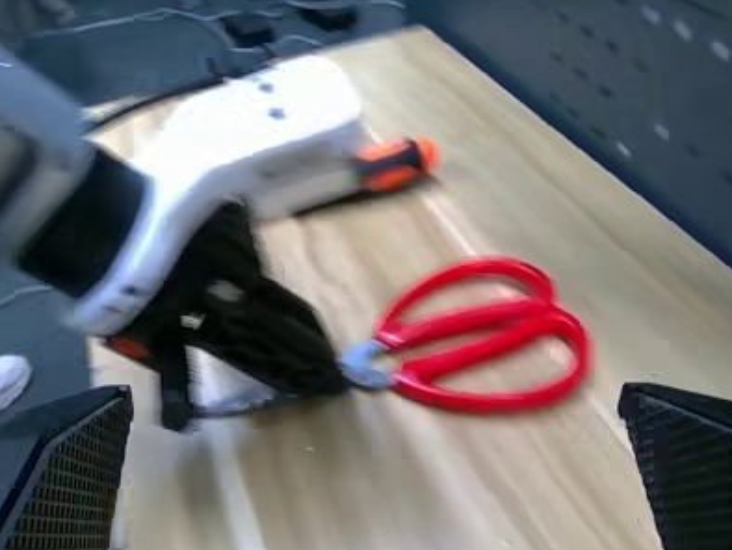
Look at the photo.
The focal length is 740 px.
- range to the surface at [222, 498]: 27.8 cm
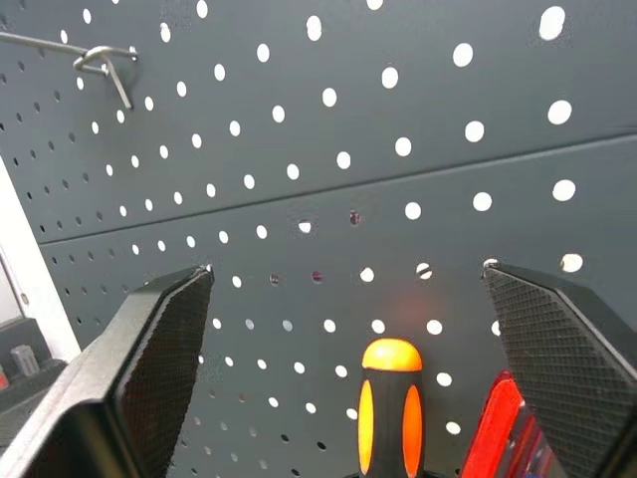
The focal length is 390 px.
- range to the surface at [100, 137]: 23.4 cm
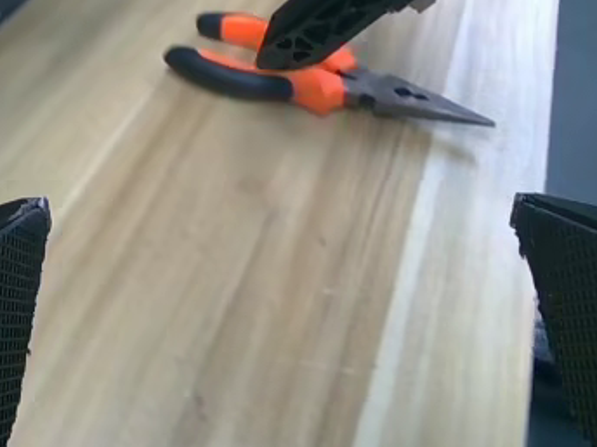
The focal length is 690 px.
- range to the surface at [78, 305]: 25.2 cm
